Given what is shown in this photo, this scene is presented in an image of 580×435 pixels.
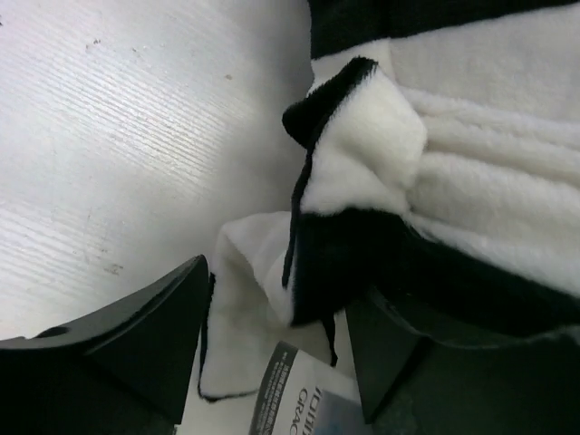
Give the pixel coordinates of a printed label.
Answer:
(304,391)

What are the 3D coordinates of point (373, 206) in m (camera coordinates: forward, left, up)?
(0.109, -0.026, 0.005)

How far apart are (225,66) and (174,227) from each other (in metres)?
0.098

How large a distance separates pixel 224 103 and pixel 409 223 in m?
0.141

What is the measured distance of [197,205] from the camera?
0.695ft

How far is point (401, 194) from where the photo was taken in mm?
111

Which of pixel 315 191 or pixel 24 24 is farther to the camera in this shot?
pixel 24 24

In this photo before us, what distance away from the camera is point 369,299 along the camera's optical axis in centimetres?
9.9

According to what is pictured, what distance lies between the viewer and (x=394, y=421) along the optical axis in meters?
0.074

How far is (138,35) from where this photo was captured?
191 millimetres

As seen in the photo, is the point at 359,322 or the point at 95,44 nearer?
the point at 359,322

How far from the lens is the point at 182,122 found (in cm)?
20.4

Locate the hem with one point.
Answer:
[362,136]

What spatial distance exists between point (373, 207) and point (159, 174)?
0.139 m

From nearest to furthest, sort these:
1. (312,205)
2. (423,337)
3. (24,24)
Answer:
(423,337) → (312,205) → (24,24)

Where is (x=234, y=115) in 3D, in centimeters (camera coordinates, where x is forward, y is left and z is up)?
(21.2, 3.2, 6.3)

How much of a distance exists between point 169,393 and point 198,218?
0.423 ft

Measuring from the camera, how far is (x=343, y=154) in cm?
10.5

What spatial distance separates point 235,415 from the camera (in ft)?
0.781
